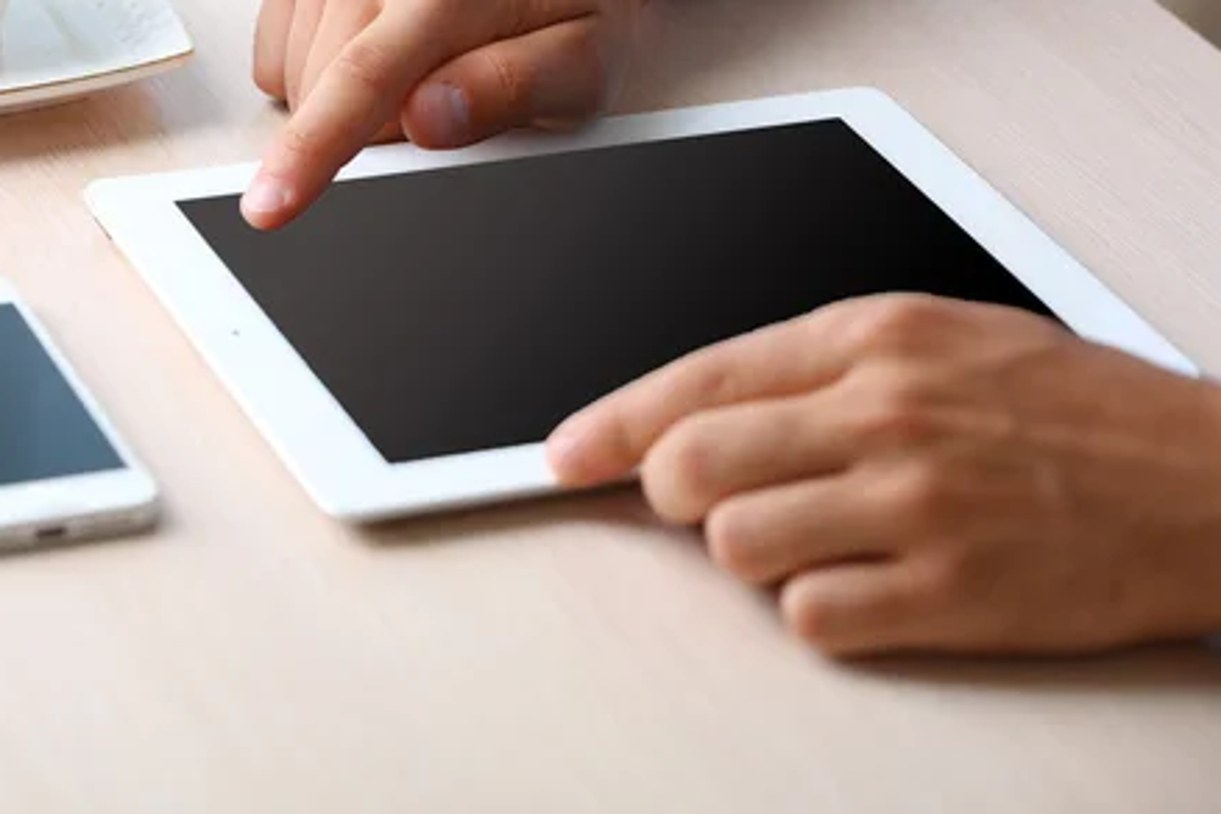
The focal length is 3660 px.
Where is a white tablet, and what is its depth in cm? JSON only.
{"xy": [564, 274], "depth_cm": 98.3}
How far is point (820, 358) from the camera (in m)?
0.91
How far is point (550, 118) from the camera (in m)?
1.05
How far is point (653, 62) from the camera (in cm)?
109.6
